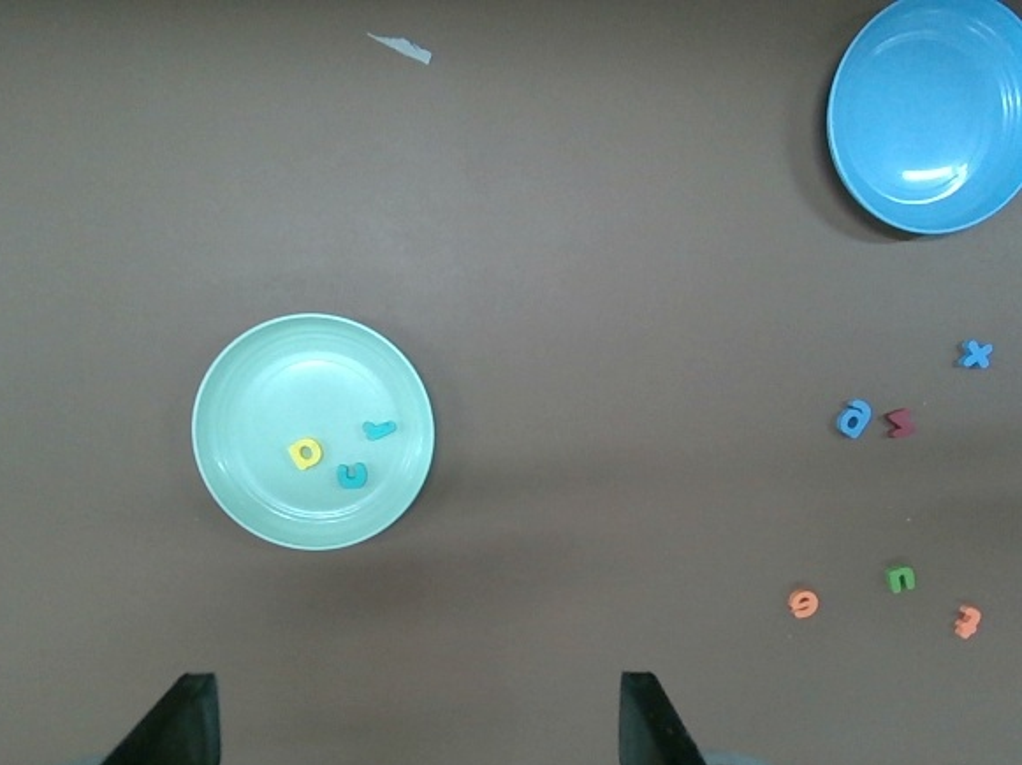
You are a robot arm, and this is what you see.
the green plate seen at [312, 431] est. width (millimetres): 199
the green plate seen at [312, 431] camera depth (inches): 23
